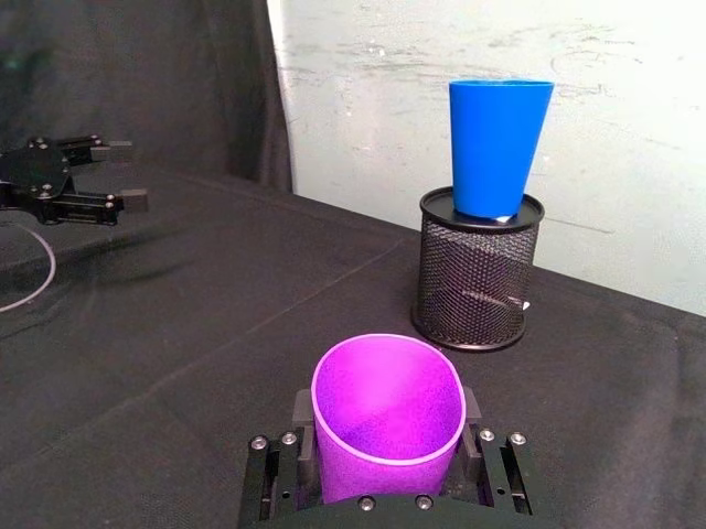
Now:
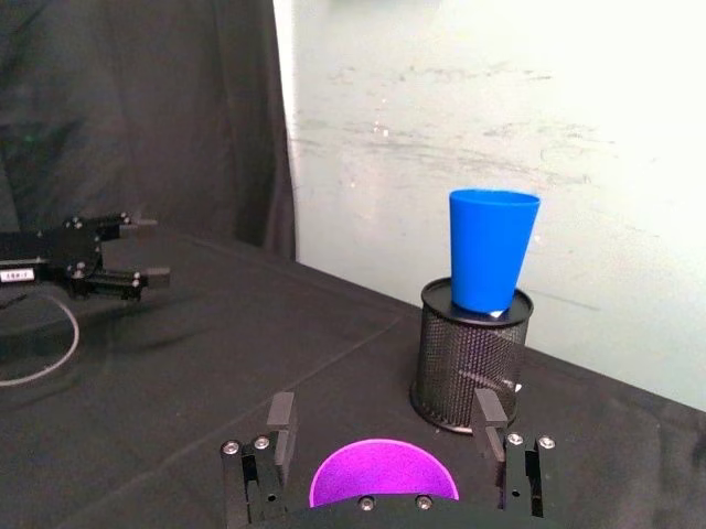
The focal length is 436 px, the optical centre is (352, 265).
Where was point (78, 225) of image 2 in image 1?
[43, 146]
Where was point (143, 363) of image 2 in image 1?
[130, 294]
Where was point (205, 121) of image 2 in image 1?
[187, 48]
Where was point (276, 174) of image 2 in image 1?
[267, 107]
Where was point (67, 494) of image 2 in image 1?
[49, 420]
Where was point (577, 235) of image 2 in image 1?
[589, 152]
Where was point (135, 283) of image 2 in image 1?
[108, 205]
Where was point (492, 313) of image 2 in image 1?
[498, 218]
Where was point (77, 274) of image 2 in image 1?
[44, 196]
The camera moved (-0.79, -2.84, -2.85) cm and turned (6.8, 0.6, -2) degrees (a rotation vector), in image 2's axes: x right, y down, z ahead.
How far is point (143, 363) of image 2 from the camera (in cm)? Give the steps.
Same point in image 1: (130, 294)
Lens distortion: small
Corrected for the turn = (130, 294) rotated by (-6.8, -0.6, 2) degrees = (119, 339)
Shift in x = 119 - 143 = -24 px
Pixels from centre = 119 - 352 = -233 px
Depth = (focal length · move right - pixels from centre · move ahead) / shift = (436 · (-0.79) - (-233) · (-2.85)) / (-24) = (-344.44 - 664.05) / (-24) = -1008.49 / (-24) = 42.0 cm
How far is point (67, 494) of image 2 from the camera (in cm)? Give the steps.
Same point in image 1: (49, 420)
Lens distortion: small
Corrected for the turn = (49, 420) rotated by (-6.8, -0.6, 2) degrees = (20, 471)
Shift in x = 20 - 67 = -47 px
Pixels from centre = 20 - 352 = -332 px
Depth = (focal length · move right - pixels from centre · move ahead) / shift = (436 · (-0.79) - (-332) · (-2.85)) / (-47) = (-344.44 - 946.2) / (-47) = -1290.64 / (-47) = 27.5 cm
